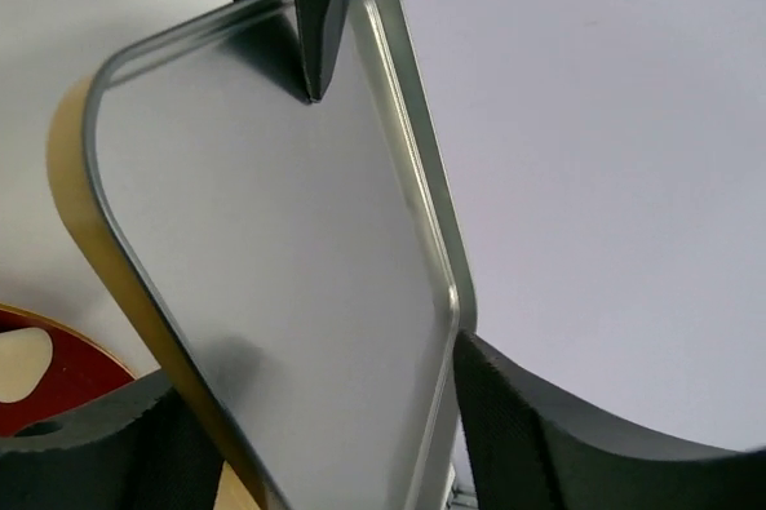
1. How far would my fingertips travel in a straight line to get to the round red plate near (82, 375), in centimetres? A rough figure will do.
18 centimetres
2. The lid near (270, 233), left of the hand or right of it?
left
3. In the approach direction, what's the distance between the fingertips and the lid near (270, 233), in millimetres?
5 millimetres
